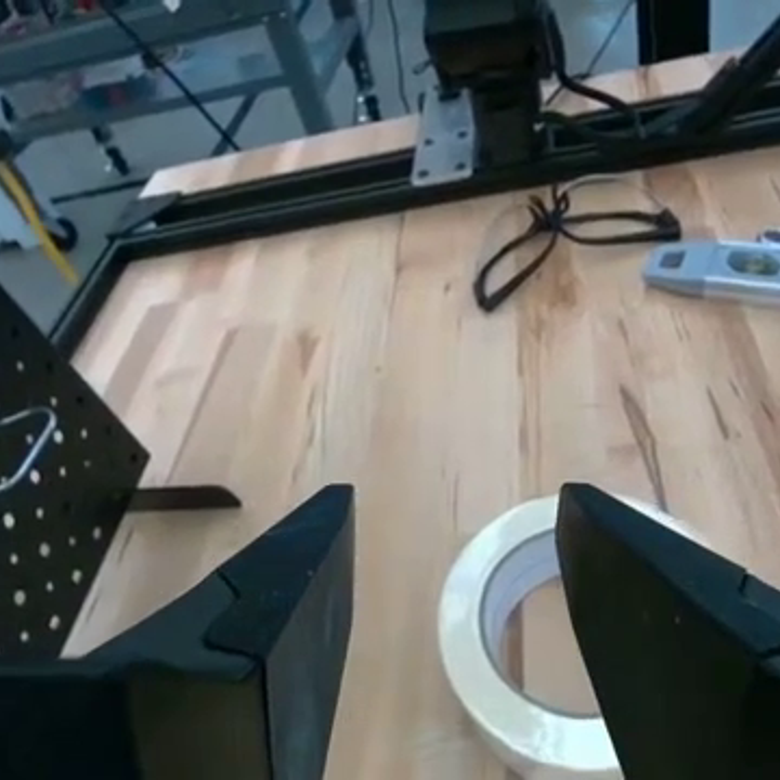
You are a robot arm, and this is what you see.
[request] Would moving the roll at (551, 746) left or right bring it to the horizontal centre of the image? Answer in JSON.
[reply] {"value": "left"}
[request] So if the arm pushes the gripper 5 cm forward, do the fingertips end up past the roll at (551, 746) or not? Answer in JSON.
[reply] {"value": false}
